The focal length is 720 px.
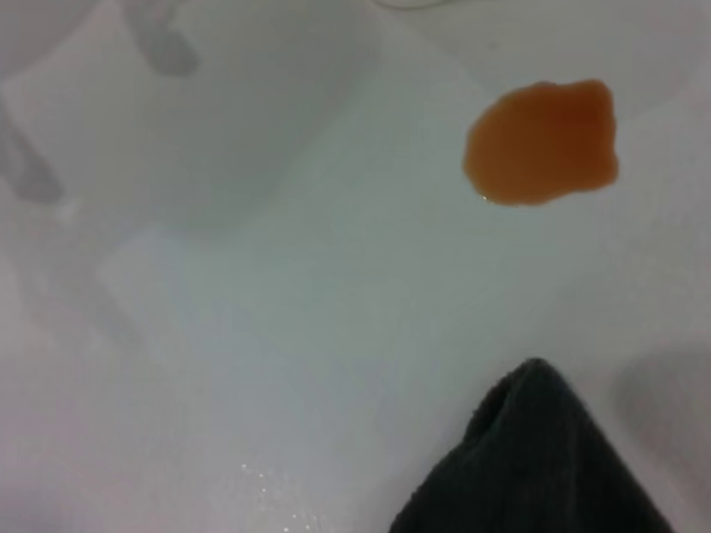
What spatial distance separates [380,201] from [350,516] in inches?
3.77

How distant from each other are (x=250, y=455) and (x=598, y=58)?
166mm

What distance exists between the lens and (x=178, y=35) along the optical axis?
25.6 centimetres

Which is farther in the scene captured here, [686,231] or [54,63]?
[54,63]

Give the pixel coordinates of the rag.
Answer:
(543, 467)

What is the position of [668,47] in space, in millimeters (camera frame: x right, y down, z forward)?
(100, -70, 232)

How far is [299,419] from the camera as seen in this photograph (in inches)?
8.56

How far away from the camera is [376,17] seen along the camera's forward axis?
0.815 ft

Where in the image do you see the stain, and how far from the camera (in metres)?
(542, 141), 0.230 metres

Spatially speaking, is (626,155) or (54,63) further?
(54,63)

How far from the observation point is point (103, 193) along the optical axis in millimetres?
244

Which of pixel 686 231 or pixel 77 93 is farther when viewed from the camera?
pixel 77 93

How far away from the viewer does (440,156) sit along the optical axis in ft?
0.763

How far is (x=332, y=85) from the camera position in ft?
0.800

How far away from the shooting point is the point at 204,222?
0.778ft

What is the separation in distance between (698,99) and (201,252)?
16.4cm

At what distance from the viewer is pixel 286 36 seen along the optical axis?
251 mm

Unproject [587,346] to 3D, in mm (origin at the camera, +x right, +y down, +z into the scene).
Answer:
(68, 23, 212)

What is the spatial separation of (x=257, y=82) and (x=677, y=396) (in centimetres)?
16.5
